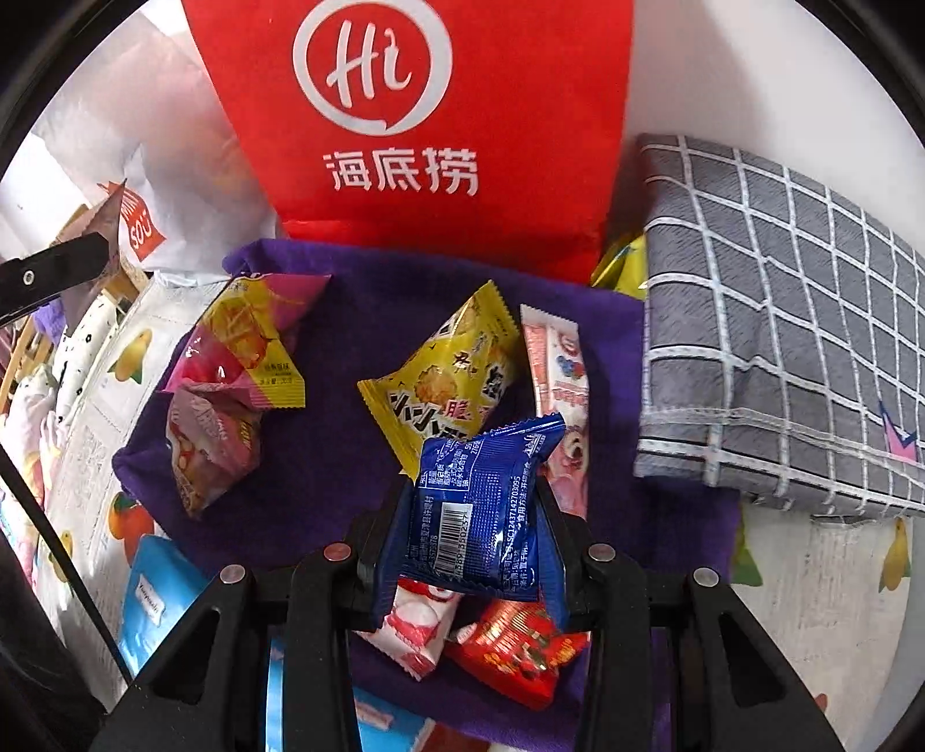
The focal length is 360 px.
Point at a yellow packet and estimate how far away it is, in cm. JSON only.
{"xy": [444, 376], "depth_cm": 14.1}
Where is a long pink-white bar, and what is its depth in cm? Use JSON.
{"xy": [558, 394], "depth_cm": 15.0}
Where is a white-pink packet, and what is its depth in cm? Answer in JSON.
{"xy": [413, 634], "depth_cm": 11.6}
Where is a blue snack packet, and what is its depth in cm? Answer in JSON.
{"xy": [483, 509], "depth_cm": 10.2}
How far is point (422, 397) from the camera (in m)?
0.14
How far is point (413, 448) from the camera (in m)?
0.15
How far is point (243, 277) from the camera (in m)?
0.17
